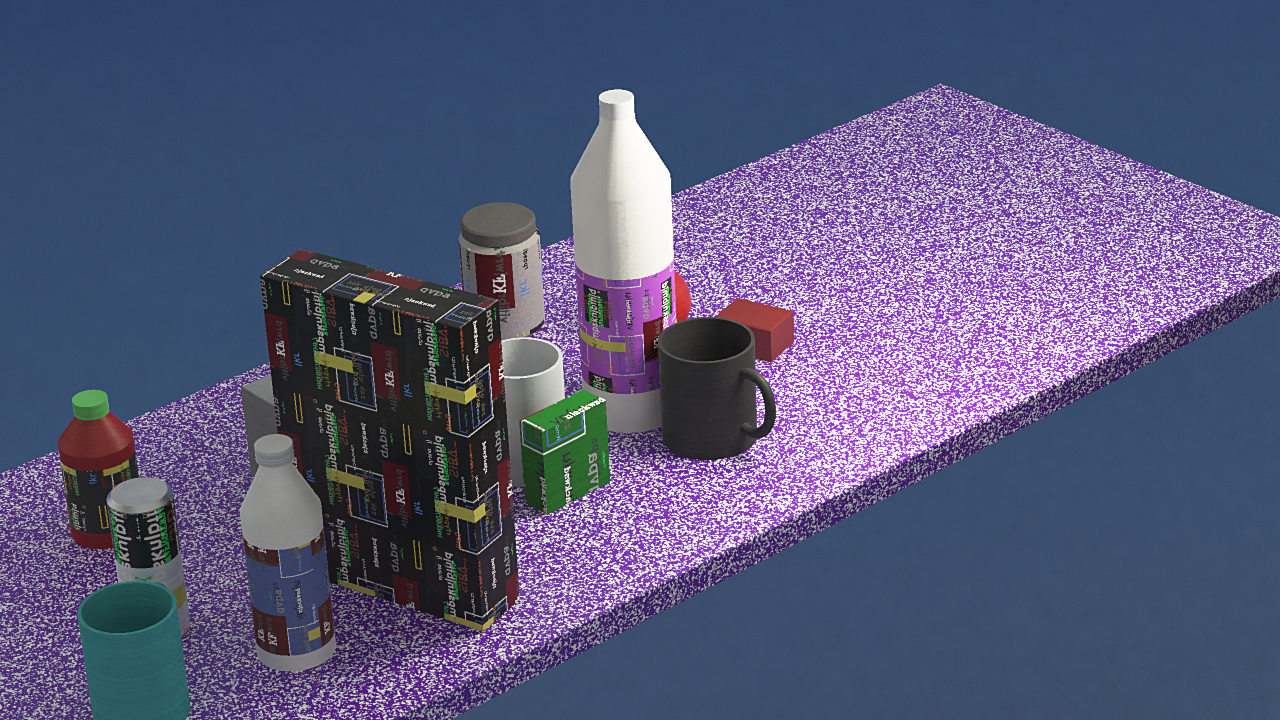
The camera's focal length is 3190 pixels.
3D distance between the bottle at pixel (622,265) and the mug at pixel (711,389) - 0.4 feet.
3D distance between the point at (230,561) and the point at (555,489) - 0.9 feet.
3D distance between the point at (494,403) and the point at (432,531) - 0.4 feet.
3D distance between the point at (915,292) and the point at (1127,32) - 7.9 feet.
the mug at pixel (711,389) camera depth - 9.2 feet.
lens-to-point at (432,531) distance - 8.5 feet.
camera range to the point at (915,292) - 10.1 feet.
